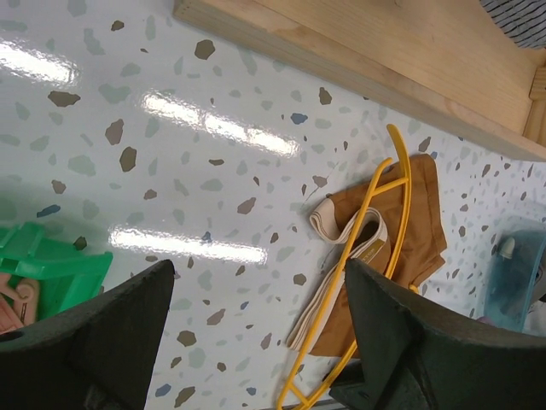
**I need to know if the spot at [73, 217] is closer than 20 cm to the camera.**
no

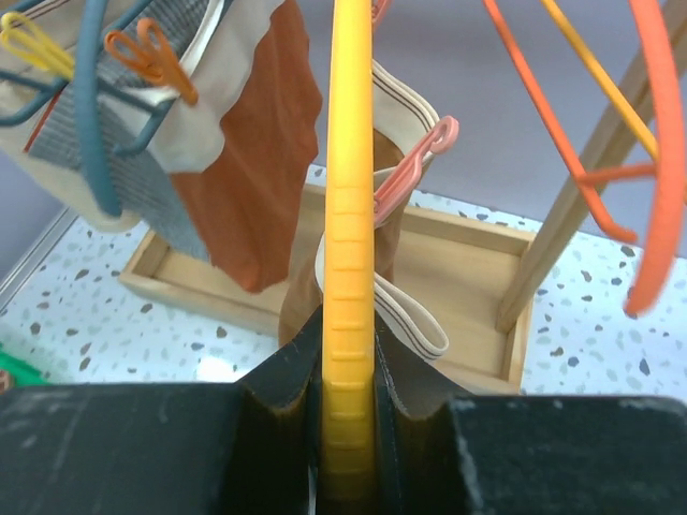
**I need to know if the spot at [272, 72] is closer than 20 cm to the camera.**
no

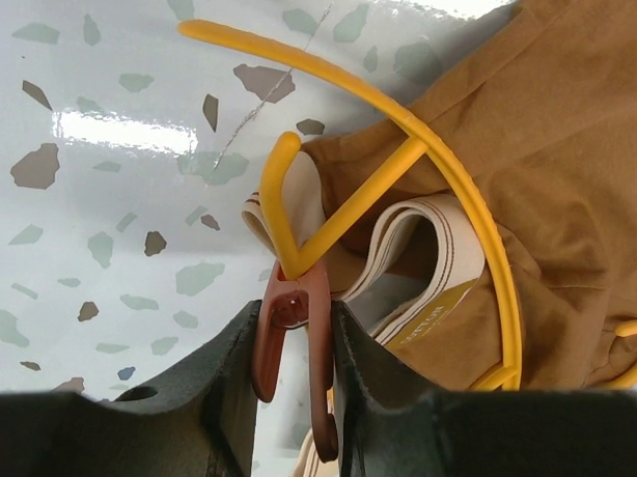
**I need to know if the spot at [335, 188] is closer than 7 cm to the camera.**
no

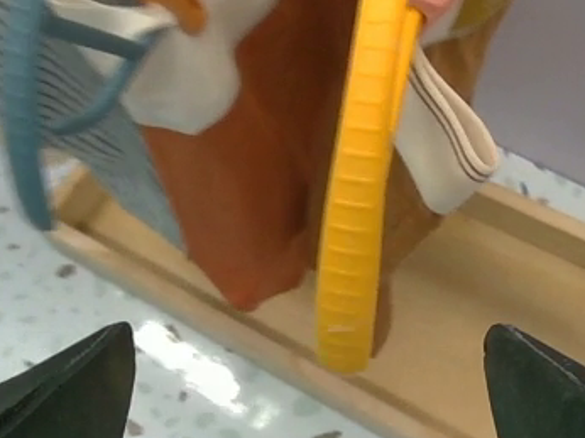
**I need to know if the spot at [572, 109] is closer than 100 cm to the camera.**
yes

